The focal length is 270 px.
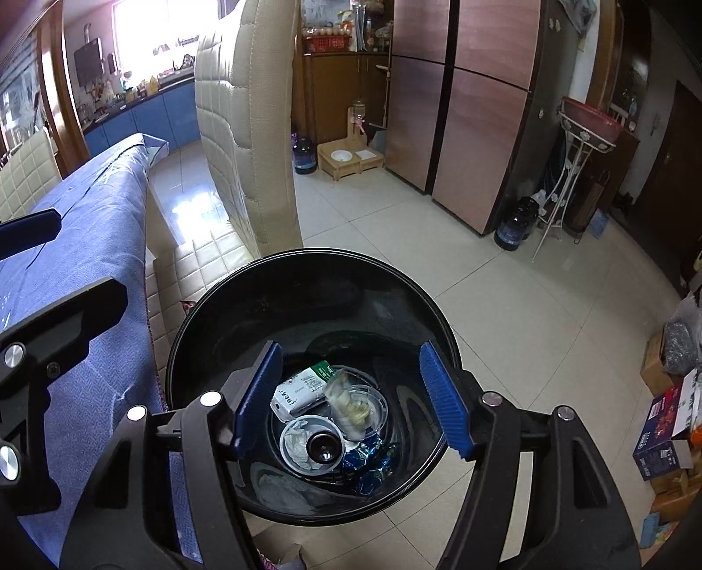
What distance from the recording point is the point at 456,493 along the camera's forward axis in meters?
0.579

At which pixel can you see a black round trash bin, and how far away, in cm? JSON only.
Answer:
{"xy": [211, 316], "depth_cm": 21.1}

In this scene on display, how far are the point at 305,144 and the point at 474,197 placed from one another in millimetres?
1087

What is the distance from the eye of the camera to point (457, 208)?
1.307 metres

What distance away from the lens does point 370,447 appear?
31.4 centimetres

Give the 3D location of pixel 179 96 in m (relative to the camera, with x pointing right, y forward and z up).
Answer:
(-1.743, 1.867, 1.889)

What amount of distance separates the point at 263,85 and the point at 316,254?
0.163m

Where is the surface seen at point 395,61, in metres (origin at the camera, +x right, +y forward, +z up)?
(0.242, 1.080, 1.174)

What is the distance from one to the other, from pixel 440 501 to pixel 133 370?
2.776ft

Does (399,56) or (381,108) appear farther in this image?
(381,108)

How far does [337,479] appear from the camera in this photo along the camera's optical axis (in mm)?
287

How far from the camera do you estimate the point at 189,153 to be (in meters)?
2.161

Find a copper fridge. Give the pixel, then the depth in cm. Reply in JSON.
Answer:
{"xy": [483, 110], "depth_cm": 87.4}

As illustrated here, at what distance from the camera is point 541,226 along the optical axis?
1308 mm

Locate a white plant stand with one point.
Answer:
(571, 167)

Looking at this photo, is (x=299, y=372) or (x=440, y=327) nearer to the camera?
(x=440, y=327)

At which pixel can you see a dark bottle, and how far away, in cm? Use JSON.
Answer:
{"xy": [323, 447], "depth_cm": 27.9}

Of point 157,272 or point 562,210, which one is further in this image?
point 562,210

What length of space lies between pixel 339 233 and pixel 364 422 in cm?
102.8

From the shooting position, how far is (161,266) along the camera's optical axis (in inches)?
21.62

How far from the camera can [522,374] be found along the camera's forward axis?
803mm
